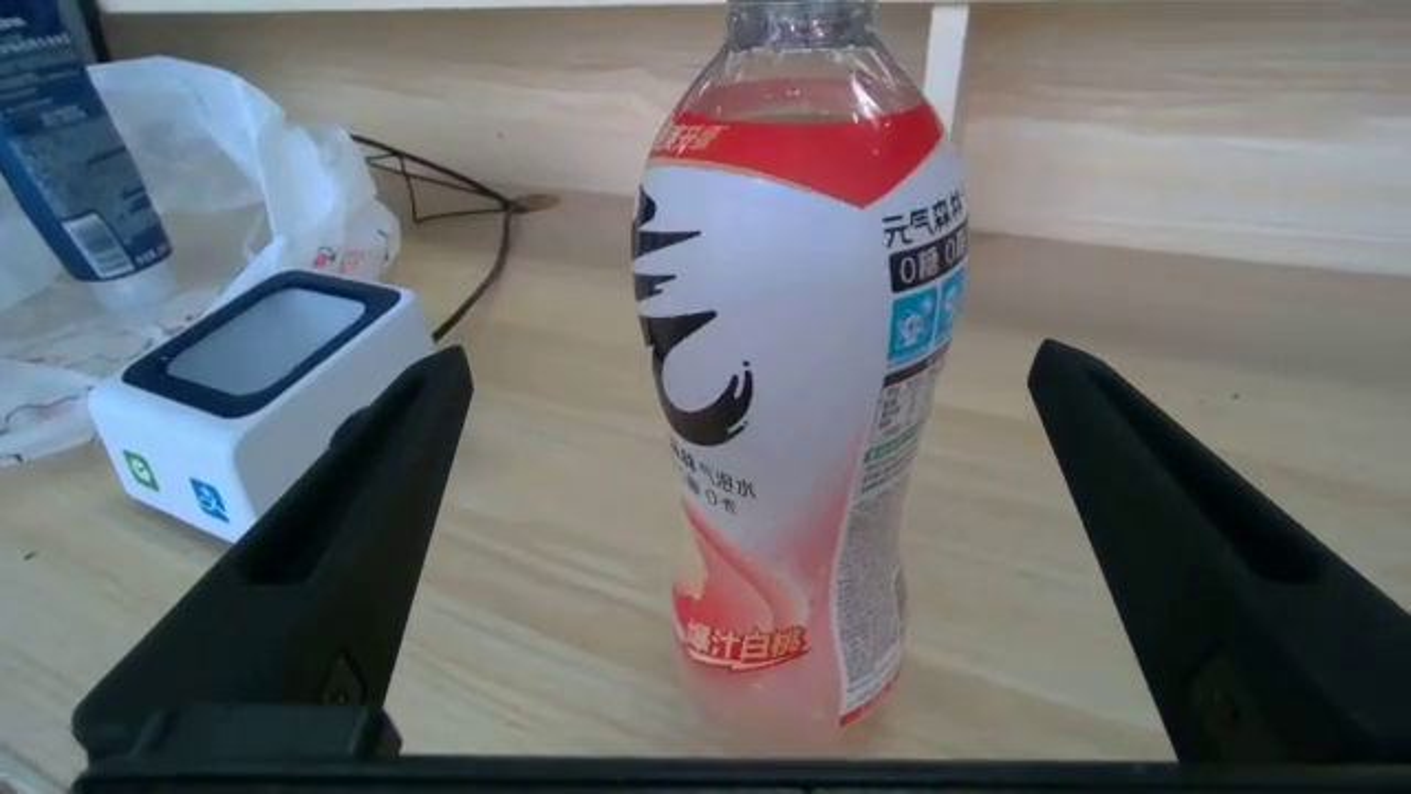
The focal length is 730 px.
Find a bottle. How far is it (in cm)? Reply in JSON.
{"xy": [796, 378], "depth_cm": 12.6}
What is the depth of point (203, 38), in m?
0.678
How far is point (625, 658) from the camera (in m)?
0.240
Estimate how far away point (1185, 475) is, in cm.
9.1
